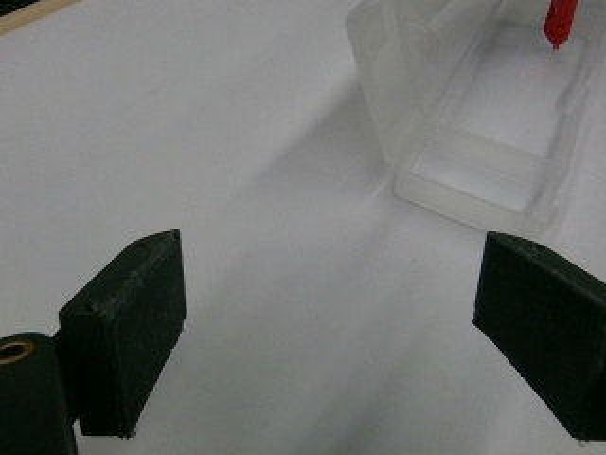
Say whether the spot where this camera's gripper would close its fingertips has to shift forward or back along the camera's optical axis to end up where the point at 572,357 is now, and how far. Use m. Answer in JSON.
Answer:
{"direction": "back", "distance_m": 0.039}

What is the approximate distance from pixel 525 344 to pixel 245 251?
0.439 feet

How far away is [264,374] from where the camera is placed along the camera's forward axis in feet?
0.54

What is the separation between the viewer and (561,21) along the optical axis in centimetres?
27.0

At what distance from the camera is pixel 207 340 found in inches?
6.74

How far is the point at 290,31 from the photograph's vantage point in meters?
0.31

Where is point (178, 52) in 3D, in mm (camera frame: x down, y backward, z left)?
(-129, -299, 91)

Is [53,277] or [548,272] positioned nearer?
[548,272]

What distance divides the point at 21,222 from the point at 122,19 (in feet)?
0.67

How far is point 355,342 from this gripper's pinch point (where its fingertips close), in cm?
7.1

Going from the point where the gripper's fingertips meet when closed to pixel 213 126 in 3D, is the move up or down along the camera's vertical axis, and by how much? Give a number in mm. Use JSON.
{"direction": "up", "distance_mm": 69}

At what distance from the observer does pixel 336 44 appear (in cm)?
30.2

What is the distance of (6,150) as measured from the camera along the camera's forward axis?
0.24 m

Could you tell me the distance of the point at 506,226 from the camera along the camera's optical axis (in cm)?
20.3

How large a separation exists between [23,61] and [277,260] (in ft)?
0.85

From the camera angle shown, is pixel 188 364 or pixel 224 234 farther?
pixel 224 234

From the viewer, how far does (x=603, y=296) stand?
0.235 feet

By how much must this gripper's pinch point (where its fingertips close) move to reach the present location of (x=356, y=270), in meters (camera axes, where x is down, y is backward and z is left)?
(0.012, -0.077, -0.017)

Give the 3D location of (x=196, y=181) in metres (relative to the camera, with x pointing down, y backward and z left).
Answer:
(-0.025, -0.224, 0.059)

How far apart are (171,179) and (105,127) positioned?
0.07 meters

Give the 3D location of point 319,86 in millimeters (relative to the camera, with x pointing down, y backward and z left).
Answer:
(-94, -273, -10)

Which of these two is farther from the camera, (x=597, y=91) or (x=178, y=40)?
(x=178, y=40)

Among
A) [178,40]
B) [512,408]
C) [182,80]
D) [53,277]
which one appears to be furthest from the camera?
[178,40]

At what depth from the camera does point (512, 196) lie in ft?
0.71

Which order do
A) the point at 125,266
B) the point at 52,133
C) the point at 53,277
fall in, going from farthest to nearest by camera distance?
the point at 52,133 → the point at 53,277 → the point at 125,266

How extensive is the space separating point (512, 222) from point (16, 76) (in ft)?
1.09

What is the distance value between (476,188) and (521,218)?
0.090ft
